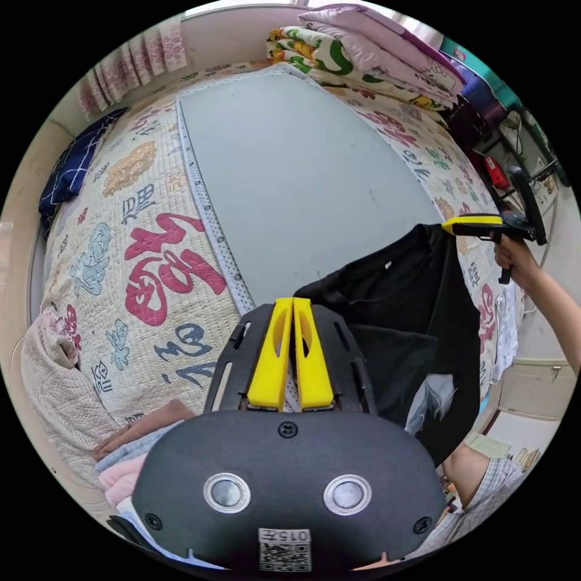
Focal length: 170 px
If you measured straight from the plain grey mat @ (290, 182) to the black short sleeve @ (399, 321) with a ruler, what would you get? Measure in inches.
Estimated: 15.9 inches.

Please tell me the depth of point (153, 296) as seen from the camera. Measure in inches.
The camera is 11.6 inches from point (153, 296).

how far is point (223, 276) from point (153, 296) in real life
Measure in inches.
It comes to 6.6 inches.

Is the plain grey mat @ (290, 182) nearer than 30 inches to the camera or not? Reply YES or NO.
YES

